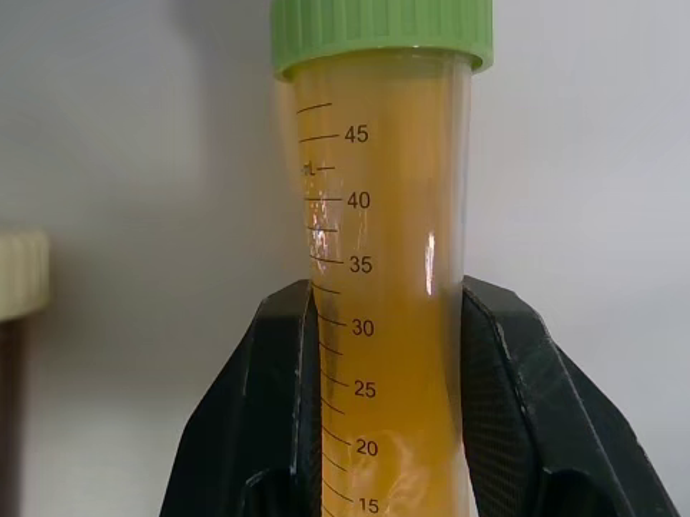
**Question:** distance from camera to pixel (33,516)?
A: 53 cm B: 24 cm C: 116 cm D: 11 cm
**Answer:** D

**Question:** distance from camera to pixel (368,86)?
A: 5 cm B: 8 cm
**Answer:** B

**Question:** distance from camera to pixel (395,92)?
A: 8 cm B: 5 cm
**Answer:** A

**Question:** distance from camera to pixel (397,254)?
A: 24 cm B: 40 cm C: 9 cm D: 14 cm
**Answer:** C

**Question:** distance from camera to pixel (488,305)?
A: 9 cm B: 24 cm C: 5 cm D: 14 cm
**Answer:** A

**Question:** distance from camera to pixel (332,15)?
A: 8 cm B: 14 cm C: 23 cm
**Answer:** A

